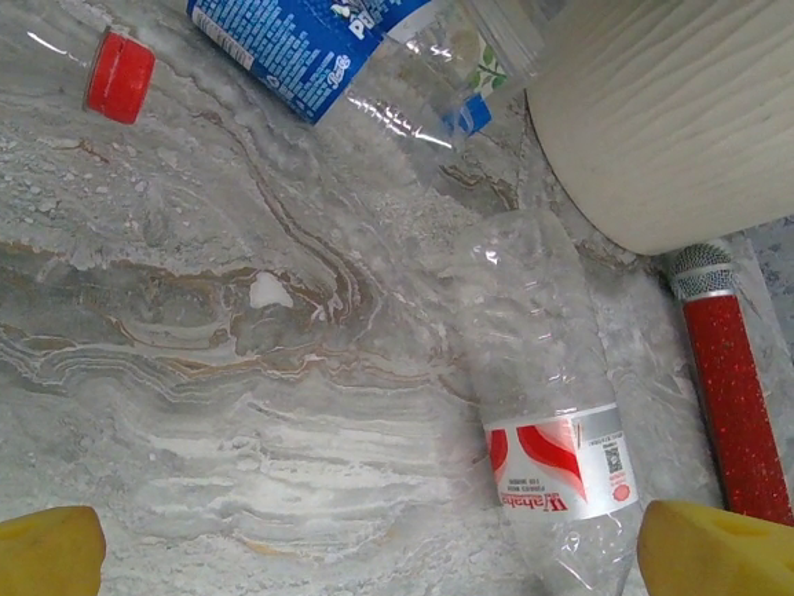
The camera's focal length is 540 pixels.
Suppose I rotate this shot 90° clockwise to make it portrait. Will the bottle at (526,317) sit lower or higher in the frame than the red cap at (123,68)?
Answer:
Lower
Pushing the bottle at (526,317) in a straight line until it touches the red cap at (123,68): which way does the bottle at (526,317) travel in the camera's view, left or right?
Answer:
Left
Sweeping upward from the bottom border of the picture, would the bottle at (526,317) be reached after the red cap at (123,68)?
Answer:
No
When handing tools across in bottom-to-top image order, which of the red cap at (123,68) or the bottle at (526,317) passes over last?
Answer:
The red cap
